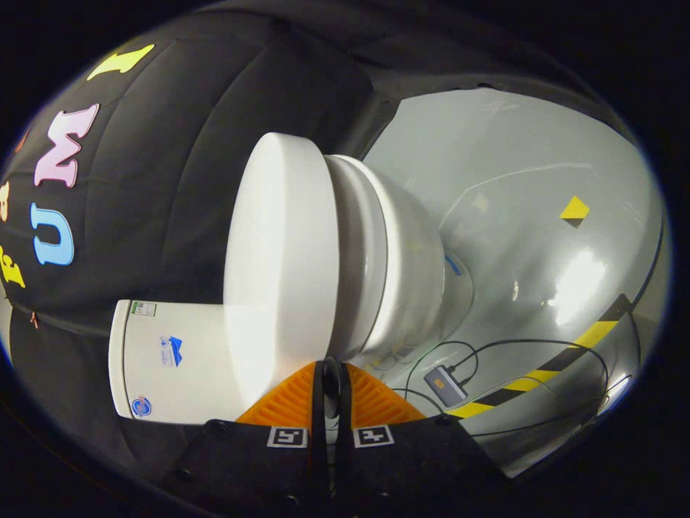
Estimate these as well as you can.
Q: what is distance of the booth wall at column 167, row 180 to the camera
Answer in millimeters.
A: Around 559 mm.
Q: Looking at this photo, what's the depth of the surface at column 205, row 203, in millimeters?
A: Around 694 mm.
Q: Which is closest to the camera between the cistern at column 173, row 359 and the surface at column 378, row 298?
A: The surface at column 378, row 298.
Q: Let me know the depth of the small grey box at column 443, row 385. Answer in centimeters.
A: Around 43.8 cm.
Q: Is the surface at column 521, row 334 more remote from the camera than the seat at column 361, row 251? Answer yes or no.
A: Yes.
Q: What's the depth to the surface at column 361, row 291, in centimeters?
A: Around 14.7 cm.
